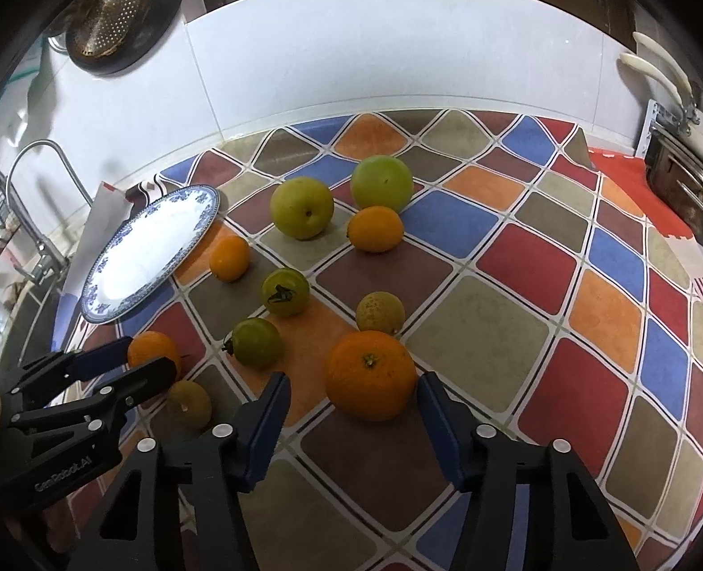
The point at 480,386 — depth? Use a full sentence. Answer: The point at 480,386 appears at a camera distance of 125 mm.
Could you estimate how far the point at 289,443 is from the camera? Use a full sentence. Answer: The distance from the camera to the point at 289,443 is 119 mm.
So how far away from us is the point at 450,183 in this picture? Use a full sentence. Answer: Looking through the camera, the point at 450,183 is about 245 mm away.
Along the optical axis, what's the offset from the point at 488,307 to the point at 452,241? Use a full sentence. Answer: The extra depth of the point at 452,241 over the point at 488,307 is 39 mm.
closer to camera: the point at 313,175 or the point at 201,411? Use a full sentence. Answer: Between the point at 313,175 and the point at 201,411, the one that comes first in depth is the point at 201,411.
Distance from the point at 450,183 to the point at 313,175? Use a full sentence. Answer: As the crow flies, the point at 313,175 to the point at 450,183 is 145 mm.
